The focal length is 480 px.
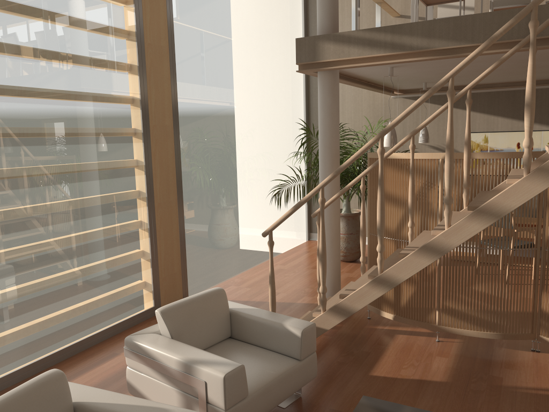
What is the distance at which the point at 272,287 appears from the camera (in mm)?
3604

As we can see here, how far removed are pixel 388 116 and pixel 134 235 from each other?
4.59 metres

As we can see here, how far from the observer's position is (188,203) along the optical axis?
17.7 ft

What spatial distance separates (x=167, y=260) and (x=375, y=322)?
225cm

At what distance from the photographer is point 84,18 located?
159 inches

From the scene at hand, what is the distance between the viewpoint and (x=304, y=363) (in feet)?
10.1

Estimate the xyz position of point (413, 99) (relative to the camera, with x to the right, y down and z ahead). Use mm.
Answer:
(2126, -1632, 7293)

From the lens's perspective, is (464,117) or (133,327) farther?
(464,117)

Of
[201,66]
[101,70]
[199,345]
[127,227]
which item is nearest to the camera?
[199,345]

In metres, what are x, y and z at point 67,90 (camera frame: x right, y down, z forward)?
(-1.71, -0.95, 3.92)

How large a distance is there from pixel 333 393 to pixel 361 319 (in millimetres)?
1415

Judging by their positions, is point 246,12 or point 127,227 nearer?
point 127,227

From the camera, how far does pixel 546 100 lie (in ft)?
21.2

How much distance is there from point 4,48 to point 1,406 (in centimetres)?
258

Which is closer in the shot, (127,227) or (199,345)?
(199,345)

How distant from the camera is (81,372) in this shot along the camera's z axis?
12.4 ft

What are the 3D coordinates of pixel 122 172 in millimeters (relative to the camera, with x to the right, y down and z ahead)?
(-1434, -316, 4485)

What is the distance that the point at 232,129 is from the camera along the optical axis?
20.1ft

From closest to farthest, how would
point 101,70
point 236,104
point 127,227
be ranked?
point 101,70 → point 127,227 → point 236,104

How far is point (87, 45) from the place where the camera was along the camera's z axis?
4070 mm

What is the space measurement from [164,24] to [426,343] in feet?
13.1

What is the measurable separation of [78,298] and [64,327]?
0.84 ft

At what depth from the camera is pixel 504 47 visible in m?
3.63
